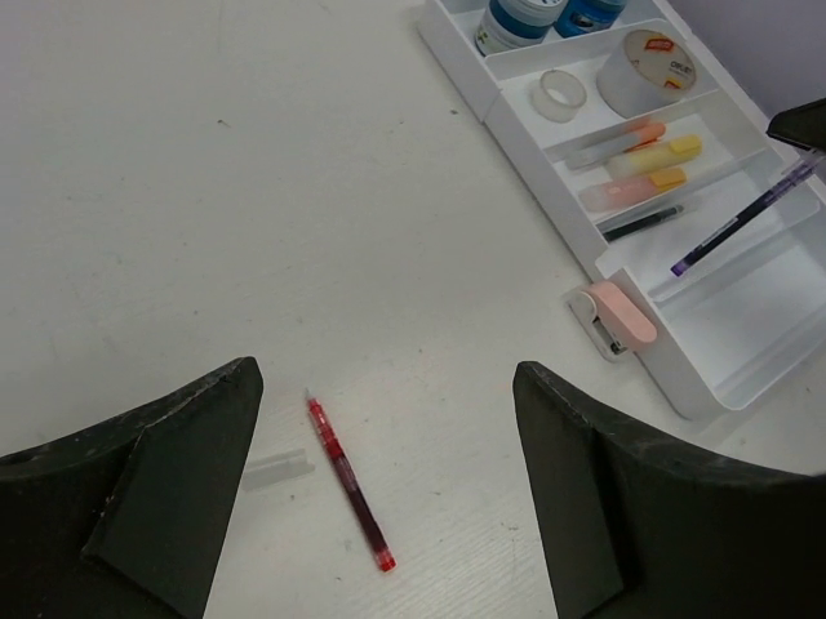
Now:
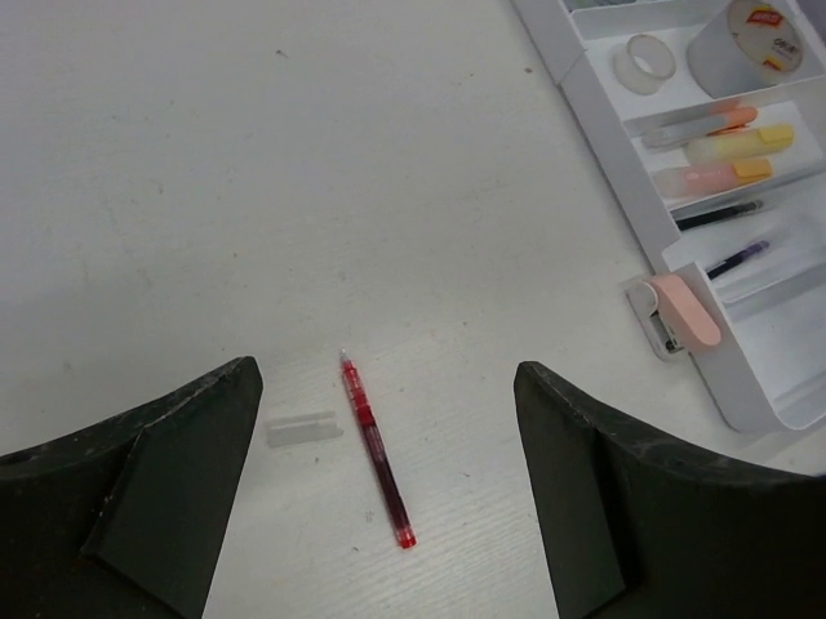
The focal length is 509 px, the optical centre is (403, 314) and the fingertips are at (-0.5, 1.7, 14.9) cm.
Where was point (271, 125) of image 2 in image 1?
[219, 189]
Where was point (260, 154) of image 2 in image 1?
[211, 216]
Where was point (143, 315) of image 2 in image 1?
[112, 380]
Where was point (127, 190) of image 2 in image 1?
[87, 264]
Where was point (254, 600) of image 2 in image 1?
out of view
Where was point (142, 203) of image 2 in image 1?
[102, 274]
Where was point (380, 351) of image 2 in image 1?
[342, 386]
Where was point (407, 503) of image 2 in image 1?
[383, 527]
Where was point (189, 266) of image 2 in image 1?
[152, 328]
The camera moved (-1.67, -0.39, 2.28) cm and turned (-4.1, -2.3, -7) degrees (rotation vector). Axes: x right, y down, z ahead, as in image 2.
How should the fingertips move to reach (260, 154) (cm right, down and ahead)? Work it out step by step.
In image 1: (211, 216)
Lens distortion: small
Corrected for the turn = (211, 216) rotated by (4.1, 2.3, 7) degrees = (246, 158)
Parallax in x = 246 - 260 = -14 px
Pixels from centre = 246 - 403 = -157 px
Depth = (focal length * move right - pixels from centre * move ahead) / parallax = (509 * (-1.67) - (-157) * 2.28) / (-14) = (-850.03 - (-357.96)) / (-14) = -492.07 / (-14) = 35.1 cm
Right of the camera = (x - centre x) * depth / focal length = (260 - 403) * 35.1 / 509 = -9.9 cm
Down from the camera = (y - centre y) * depth / focal length = (154 - 314) * 35.1 / 509 = -11.0 cm
From the fingertips = (right, down, depth) - fingertips = (-9.9, -11.0, 35.1) - (-0.5, 1.7, 14.9) = (-9.4, -12.7, 20.2) cm
Would the fingertips close on that exact spot? no
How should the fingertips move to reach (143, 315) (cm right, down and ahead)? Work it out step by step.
In image 1: (112, 380)
Lens distortion: small
Corrected for the turn = (112, 380) rotated by (4.1, 2.3, 7) degrees = (136, 309)
Parallax in x = 136 - 143 = -7 px, too small to triangulate
Depth by eye ~ 29.9 cm
Right of the camera = (x - centre x) * depth / focal length = (143 - 403) * 29.9 / 509 = -15.3 cm
Down from the camera = (y - centre y) * depth / focal length = (315 - 314) * 29.9 / 509 = 0.1 cm
From the fingertips = (right, down, depth) - fingertips = (-15.3, 0.1, 29.9) - (-0.5, 1.7, 14.9) = (-14.8, -1.6, 15.0) cm
Would the fingertips close on that exact spot? no
